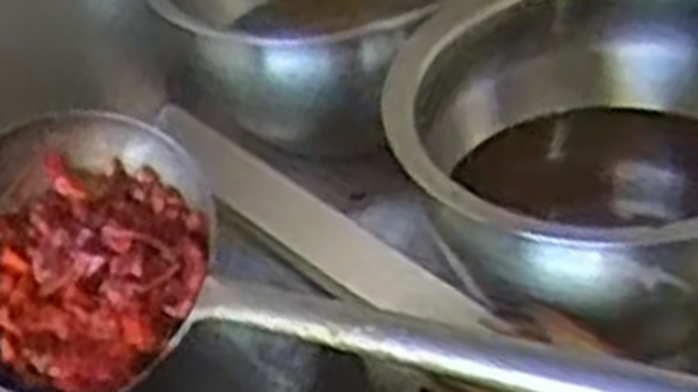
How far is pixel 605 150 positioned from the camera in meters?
0.99

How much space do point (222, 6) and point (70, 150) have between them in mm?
496

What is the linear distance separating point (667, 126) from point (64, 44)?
1.488ft

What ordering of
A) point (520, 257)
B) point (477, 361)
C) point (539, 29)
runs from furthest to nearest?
1. point (539, 29)
2. point (520, 257)
3. point (477, 361)

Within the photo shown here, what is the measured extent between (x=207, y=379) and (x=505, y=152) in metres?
0.33

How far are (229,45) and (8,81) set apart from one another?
8.19 inches

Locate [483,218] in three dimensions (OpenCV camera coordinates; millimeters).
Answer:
(73, 12, 759)

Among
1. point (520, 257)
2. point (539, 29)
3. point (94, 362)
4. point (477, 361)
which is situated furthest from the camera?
point (539, 29)

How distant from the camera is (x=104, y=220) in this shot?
0.59 meters

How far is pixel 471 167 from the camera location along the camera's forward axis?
0.98 m

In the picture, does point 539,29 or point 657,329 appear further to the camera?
point 539,29

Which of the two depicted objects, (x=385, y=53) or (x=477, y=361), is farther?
(x=385, y=53)

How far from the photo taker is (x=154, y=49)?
110.2 cm

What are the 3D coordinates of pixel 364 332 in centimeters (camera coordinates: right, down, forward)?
(0.6, 5.0, 51.1)

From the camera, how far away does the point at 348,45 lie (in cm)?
93.5

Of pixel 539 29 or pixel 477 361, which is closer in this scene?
pixel 477 361

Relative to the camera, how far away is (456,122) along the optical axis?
95.7cm

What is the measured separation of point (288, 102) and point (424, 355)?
51.5 centimetres

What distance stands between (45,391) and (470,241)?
29.3 cm

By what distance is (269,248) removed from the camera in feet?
3.35

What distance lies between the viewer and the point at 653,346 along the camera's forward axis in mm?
845

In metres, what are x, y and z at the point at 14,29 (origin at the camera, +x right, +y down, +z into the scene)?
(-0.250, -0.125, 1.048)

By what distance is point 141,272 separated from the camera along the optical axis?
1.895 feet
